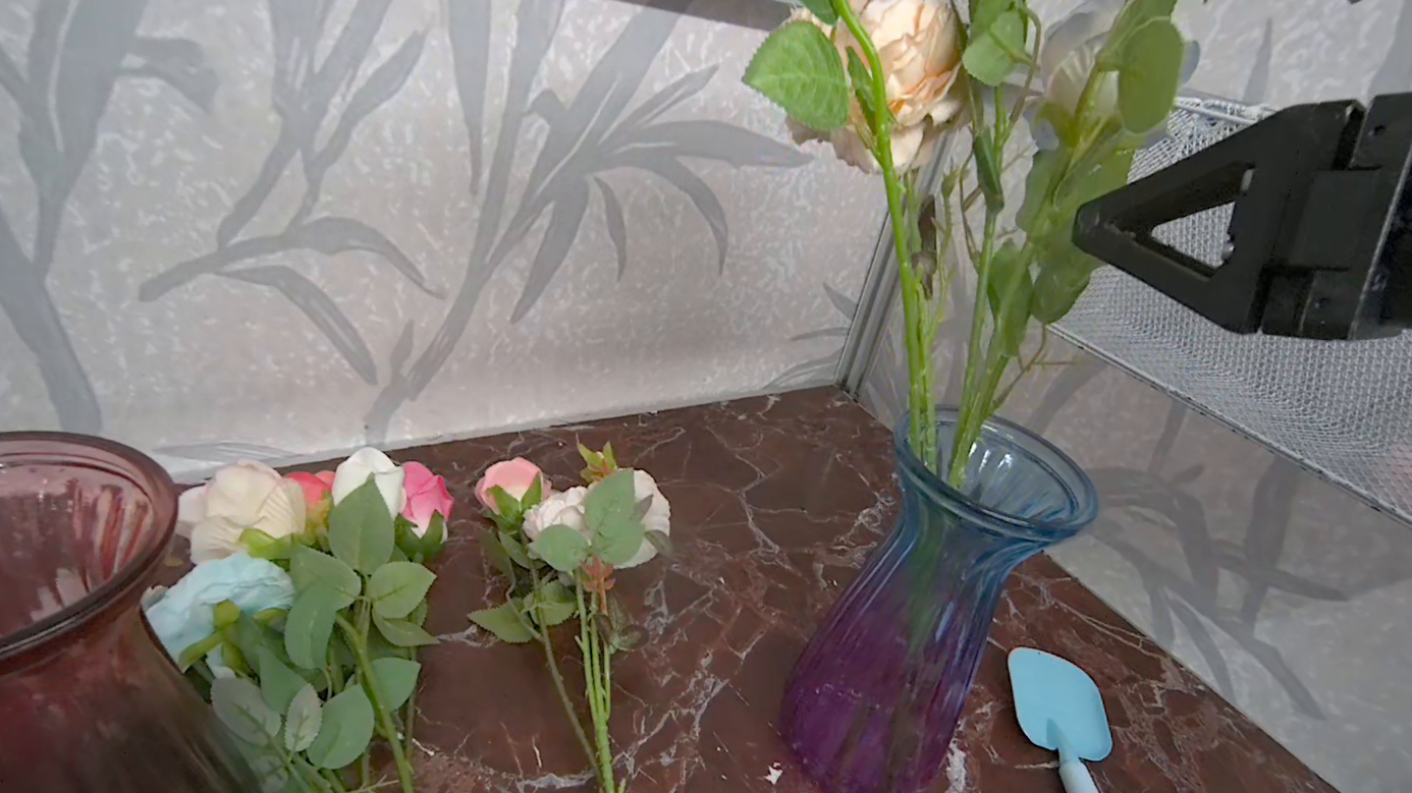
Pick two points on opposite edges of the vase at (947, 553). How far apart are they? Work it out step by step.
Real size ≈ 22.8 cm
Opposite edges: (811, 779), (1022, 430)
Size in the image = √((1022 − 811)² + (779 − 430)²) = 408 px
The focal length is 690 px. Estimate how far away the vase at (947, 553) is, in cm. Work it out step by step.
Depth = focal length × real size / size in the image = 690 × 22.8 / 408 = 38.6 cm
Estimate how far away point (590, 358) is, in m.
0.73
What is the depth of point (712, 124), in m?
0.66
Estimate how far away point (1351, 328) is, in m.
0.21
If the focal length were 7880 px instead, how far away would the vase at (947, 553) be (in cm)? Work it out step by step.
Depth = focal length × real size / size in the image = 7880 × 22.8 / 408 = 440.4 cm
